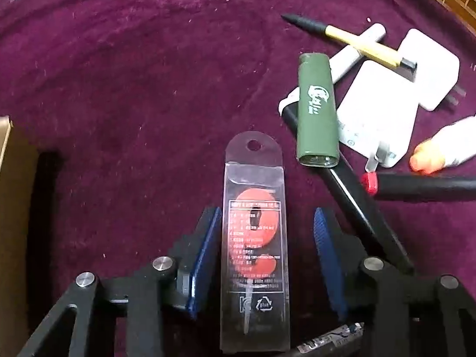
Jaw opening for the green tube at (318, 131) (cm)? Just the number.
2.0
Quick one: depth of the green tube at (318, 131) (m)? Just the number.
0.128
